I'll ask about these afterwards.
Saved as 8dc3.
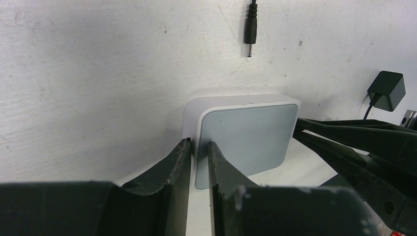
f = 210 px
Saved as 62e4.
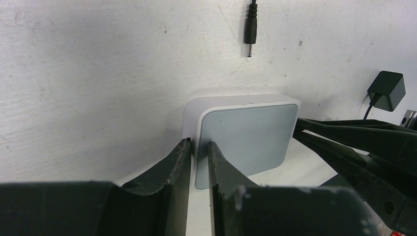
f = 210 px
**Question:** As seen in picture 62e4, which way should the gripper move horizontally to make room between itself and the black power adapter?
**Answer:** left

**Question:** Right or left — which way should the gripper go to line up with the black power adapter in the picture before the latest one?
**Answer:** right

